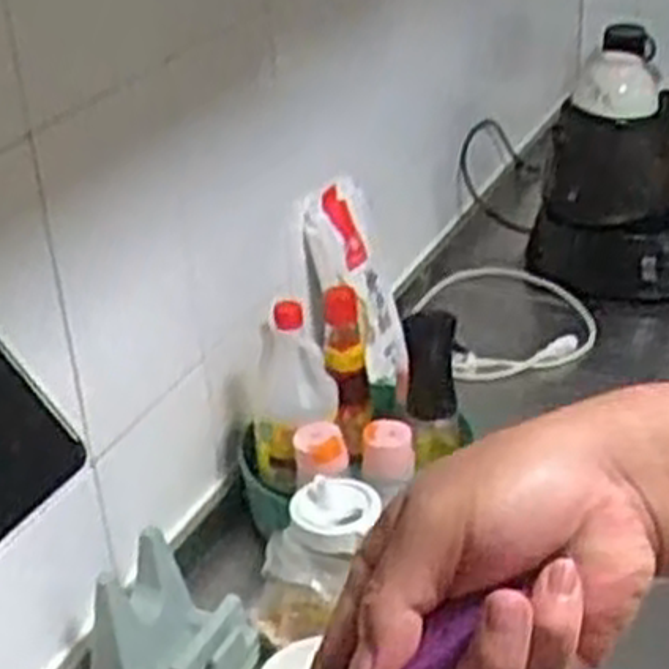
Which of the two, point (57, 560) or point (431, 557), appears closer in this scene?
point (431, 557)

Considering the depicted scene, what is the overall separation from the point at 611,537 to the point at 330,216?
991 mm

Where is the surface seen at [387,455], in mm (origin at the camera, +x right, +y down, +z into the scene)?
(49, 114, 1148)

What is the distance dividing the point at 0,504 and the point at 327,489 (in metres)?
0.768

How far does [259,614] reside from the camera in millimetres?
1095

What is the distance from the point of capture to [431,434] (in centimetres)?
120.3

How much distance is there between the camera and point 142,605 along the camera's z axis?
1.053 meters

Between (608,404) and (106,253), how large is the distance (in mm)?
814

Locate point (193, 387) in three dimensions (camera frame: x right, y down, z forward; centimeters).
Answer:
(-14.3, 5.4, 124.5)

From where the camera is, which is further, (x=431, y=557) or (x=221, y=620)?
(x=221, y=620)

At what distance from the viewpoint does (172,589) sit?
1.077 metres

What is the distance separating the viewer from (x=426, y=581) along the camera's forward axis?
0.383m

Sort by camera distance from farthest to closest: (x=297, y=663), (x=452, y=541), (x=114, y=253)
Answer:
1. (x=114, y=253)
2. (x=297, y=663)
3. (x=452, y=541)

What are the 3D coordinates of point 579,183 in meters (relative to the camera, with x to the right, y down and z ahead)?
(0.307, -0.188, 1.549)

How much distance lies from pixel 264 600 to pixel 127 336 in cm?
30.5

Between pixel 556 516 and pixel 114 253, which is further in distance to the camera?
pixel 114 253

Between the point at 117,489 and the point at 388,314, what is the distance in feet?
1.298

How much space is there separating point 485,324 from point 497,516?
1376 millimetres

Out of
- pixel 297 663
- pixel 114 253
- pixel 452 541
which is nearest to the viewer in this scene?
pixel 452 541

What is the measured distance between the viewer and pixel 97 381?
4.017 ft

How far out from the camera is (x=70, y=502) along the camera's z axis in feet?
3.469

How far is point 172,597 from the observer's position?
107.6cm

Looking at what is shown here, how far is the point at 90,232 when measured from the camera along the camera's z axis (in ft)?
3.749
